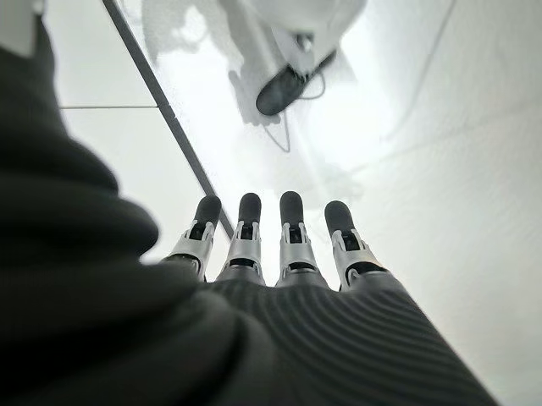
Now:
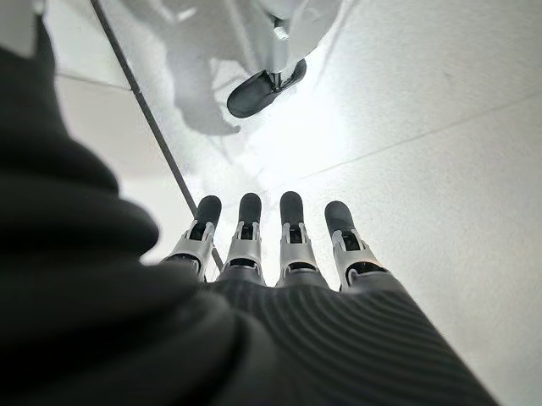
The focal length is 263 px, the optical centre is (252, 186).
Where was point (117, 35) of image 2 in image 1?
[146, 54]
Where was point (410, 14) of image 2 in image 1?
out of view
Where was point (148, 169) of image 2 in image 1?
[174, 180]
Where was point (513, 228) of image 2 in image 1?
out of view
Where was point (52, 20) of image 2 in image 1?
[80, 57]
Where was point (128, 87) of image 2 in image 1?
[154, 105]
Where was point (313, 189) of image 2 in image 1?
[342, 191]
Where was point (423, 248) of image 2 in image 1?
[472, 253]
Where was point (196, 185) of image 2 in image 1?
[224, 189]
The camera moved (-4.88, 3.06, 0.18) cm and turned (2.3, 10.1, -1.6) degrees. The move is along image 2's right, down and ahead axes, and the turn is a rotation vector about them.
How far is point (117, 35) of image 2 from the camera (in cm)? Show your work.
Same point in image 1: (146, 54)
Lens distortion: too large to triangulate
Estimated depth ≈ 53.8 cm
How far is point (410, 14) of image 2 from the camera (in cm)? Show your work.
Same point in image 1: out of view, so can't triangulate
Estimated depth ≈ 52.8 cm
